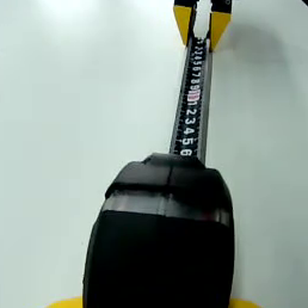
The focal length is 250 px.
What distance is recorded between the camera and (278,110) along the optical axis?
0.680 feet

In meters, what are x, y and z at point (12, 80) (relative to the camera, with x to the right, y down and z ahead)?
(-0.172, -0.093, 0.265)

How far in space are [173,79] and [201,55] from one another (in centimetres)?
4.7

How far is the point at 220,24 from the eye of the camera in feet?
0.800

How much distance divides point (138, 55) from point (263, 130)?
0.520 ft

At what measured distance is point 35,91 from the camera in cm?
24.5

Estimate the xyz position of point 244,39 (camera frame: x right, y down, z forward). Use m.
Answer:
(0.114, -0.152, 0.288)

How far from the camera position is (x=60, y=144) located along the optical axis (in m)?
0.195

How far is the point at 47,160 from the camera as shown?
0.614ft

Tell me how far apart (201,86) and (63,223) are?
16.2 centimetres

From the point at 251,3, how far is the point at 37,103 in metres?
0.396

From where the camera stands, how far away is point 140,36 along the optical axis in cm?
29.7

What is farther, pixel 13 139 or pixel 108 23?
pixel 108 23

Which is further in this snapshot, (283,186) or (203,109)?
(203,109)

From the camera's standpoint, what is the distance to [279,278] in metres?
0.124

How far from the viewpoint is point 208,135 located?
19.2 cm

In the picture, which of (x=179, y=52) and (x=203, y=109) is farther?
(x=179, y=52)
